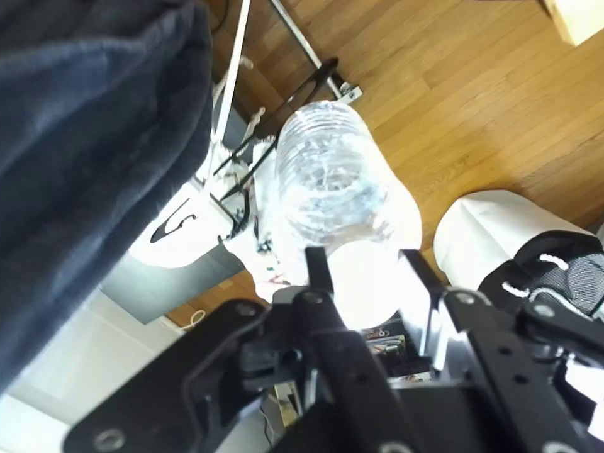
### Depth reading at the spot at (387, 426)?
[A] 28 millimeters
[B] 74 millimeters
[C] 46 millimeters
B

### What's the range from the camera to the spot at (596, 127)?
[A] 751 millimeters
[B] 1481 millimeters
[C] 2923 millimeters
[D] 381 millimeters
B

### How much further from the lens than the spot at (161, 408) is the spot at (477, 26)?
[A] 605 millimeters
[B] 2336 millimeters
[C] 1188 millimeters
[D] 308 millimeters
C

